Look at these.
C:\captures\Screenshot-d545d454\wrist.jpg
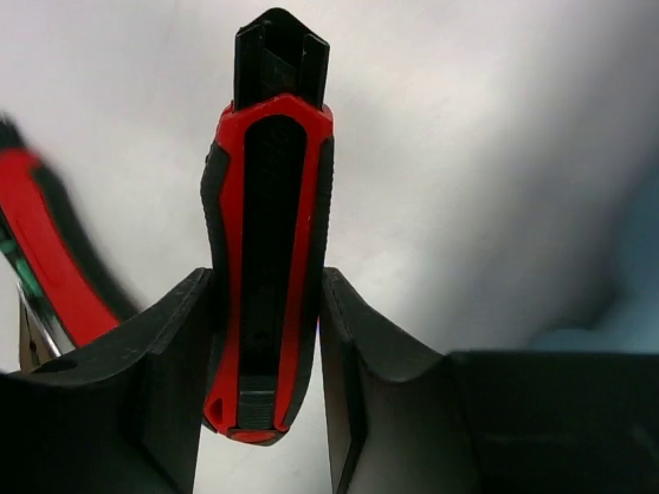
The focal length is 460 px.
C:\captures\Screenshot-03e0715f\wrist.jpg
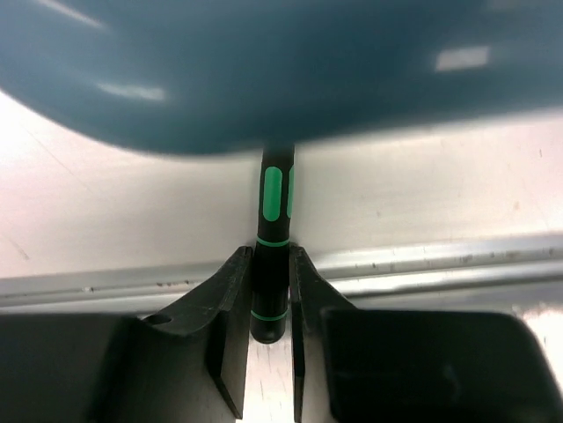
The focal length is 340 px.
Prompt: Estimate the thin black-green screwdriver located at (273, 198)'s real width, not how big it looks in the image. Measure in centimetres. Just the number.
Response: 1.3

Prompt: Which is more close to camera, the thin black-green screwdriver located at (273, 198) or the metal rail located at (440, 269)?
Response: thin black-green screwdriver

